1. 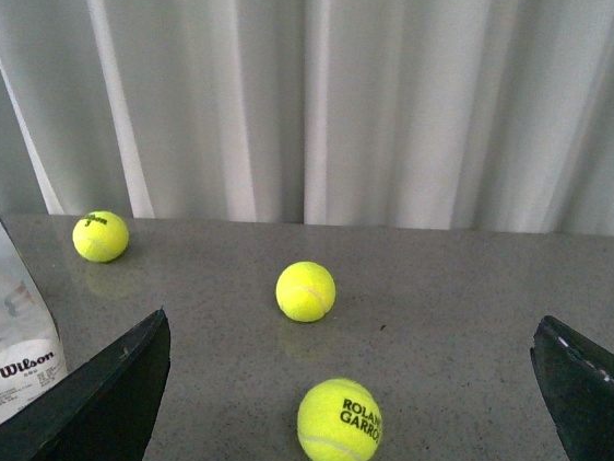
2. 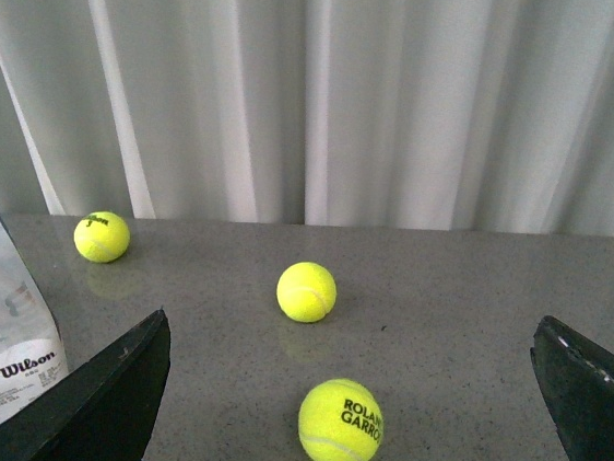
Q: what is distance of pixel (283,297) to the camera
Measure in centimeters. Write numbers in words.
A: forty-eight centimetres
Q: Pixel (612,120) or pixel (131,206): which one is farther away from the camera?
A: pixel (131,206)
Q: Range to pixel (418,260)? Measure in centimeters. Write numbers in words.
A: sixty-two centimetres
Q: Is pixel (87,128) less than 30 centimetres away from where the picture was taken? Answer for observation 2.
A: no
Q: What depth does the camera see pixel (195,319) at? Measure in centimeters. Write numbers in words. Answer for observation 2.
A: fifty centimetres
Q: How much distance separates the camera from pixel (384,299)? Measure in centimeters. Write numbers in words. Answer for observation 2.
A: fifty-four centimetres
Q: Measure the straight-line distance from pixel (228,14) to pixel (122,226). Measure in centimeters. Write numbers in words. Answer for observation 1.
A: thirty-one centimetres
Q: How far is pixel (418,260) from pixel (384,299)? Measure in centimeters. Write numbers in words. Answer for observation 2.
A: eleven centimetres
